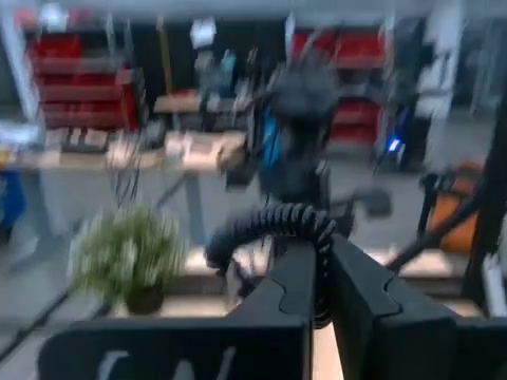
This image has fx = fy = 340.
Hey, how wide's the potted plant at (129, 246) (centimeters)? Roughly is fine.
~18 cm
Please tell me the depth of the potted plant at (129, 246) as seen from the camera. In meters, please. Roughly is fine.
~0.56 m
